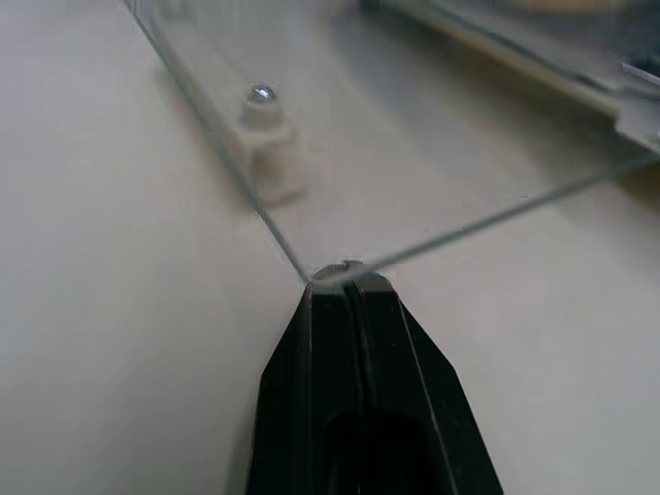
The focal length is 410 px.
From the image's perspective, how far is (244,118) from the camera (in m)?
0.12

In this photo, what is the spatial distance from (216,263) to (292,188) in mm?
33

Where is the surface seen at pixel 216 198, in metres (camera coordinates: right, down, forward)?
(-0.037, -0.016, 0.137)

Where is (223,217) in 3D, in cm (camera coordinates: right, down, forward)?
(-3.3, -0.9, 13.1)

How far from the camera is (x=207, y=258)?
0.12 metres

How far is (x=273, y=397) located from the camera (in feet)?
0.20

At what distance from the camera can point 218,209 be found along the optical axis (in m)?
0.13

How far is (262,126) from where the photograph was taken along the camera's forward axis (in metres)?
0.12

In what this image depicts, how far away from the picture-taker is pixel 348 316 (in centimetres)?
7.2

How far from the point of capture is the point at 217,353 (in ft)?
0.33

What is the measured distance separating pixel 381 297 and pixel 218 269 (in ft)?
0.20

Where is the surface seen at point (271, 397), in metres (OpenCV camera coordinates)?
(-0.008, 0.023, 0.061)

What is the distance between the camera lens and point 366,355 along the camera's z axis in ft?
0.21

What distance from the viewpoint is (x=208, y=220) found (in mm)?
131
